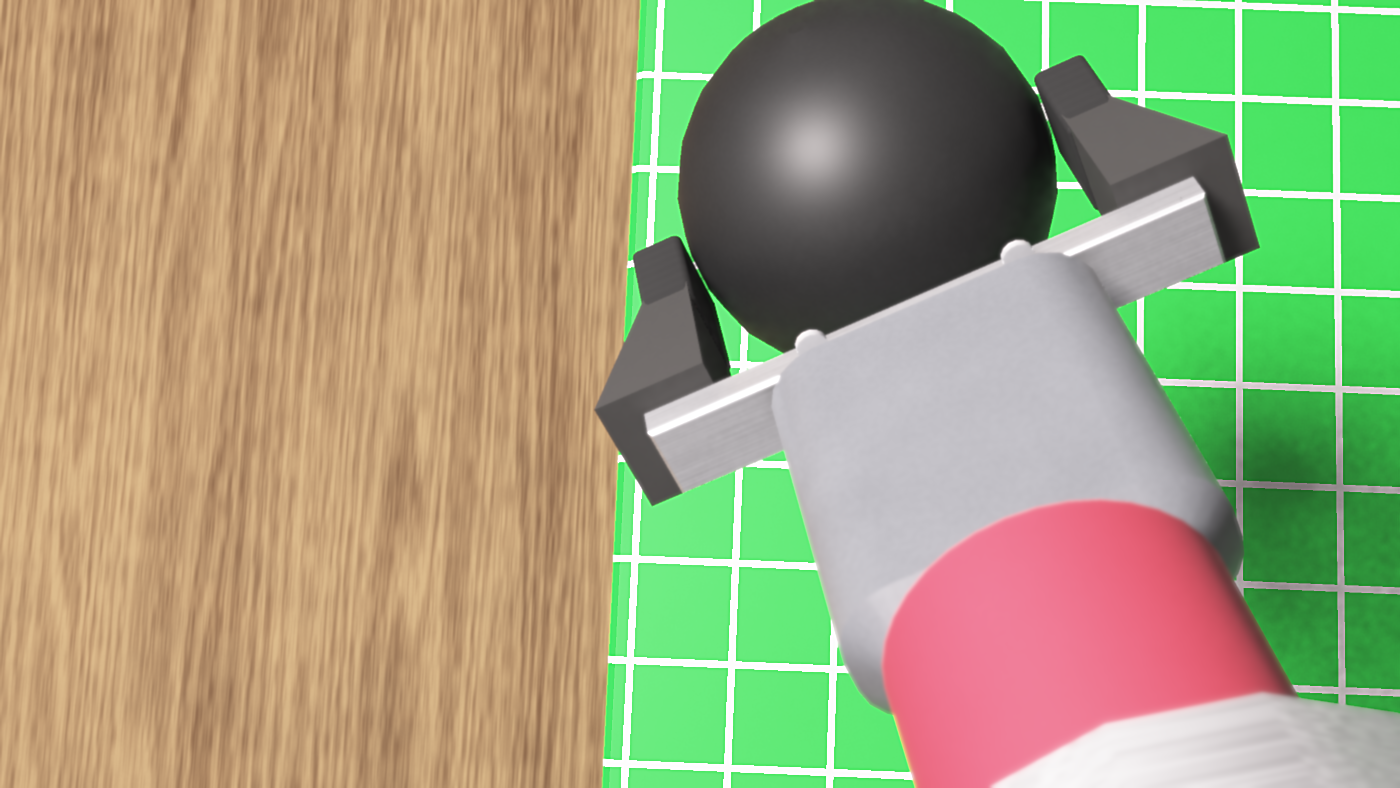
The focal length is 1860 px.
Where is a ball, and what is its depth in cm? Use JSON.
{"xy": [859, 164], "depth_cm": 29.9}
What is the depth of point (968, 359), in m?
0.263
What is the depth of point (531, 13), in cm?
132.9
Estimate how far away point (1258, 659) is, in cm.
20.6
